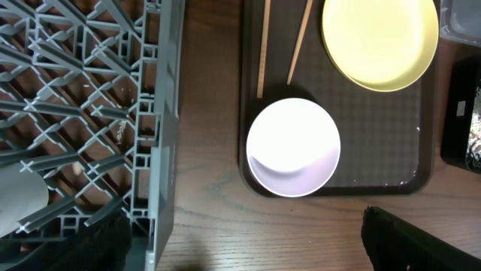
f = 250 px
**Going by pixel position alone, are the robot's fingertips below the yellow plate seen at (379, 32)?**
Yes

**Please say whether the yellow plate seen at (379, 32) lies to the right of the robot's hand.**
Yes

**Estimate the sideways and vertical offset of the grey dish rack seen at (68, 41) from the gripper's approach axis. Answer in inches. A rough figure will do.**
8 inches to the left and 2 inches up

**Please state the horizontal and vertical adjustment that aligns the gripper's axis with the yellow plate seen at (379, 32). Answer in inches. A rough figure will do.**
8 inches to the right and 2 inches up

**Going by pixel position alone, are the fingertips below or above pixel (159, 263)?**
Above

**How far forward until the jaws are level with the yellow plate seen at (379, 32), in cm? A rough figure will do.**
32 centimeters

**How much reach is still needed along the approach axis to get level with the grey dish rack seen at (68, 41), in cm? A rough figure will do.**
23 centimeters

